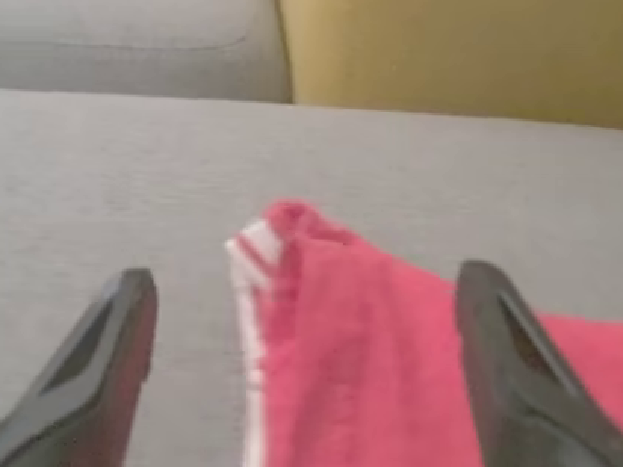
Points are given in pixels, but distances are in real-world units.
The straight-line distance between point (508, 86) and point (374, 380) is 387 millimeters.
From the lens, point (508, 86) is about 510 millimeters away.
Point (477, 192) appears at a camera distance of 329 millimeters.
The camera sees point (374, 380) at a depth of 167 millimeters.
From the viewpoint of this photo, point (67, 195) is 283 millimeters away.
